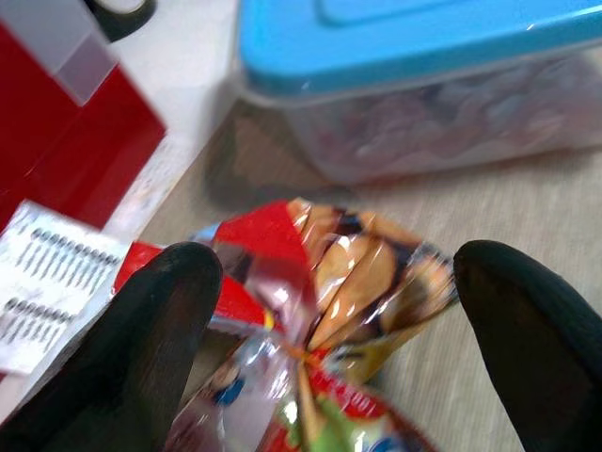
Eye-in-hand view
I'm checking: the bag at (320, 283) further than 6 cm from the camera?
yes
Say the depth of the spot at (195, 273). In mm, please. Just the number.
84
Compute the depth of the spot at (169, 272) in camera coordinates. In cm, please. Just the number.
7.7
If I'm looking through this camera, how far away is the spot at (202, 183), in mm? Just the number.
227
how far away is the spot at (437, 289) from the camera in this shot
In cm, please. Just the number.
12.2
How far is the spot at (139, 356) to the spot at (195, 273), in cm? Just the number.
2.5
